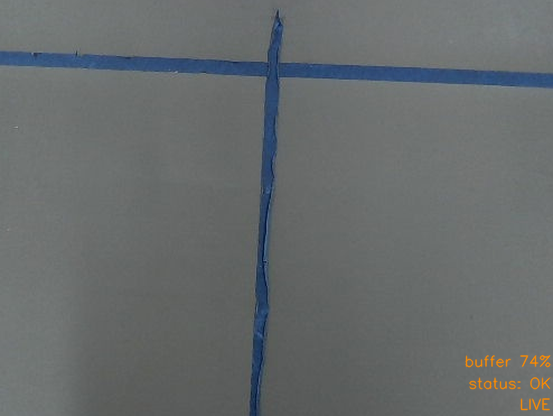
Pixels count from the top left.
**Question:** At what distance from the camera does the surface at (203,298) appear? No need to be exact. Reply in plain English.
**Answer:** The surface at (203,298) is at a depth of 358 mm.

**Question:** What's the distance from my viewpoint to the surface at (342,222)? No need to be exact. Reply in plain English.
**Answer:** The surface at (342,222) sits 360 mm from the camera.

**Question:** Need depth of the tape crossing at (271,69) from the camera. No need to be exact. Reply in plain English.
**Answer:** The distance from the camera to the tape crossing at (271,69) is 362 mm.

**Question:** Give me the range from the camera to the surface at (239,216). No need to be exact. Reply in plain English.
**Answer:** The distance from the camera to the surface at (239,216) is 359 mm.

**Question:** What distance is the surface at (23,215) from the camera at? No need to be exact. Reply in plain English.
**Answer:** From the viewpoint of this photo, the surface at (23,215) is 358 mm away.

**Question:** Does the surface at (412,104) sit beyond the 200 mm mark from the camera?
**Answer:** yes

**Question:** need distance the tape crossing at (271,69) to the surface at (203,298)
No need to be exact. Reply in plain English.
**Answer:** distance from the tape crossing at (271,69) to the surface at (203,298) is roughly 165 mm

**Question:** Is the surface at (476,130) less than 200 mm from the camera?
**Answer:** no

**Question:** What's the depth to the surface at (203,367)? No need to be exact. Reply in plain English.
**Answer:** The surface at (203,367) sits 356 mm from the camera.

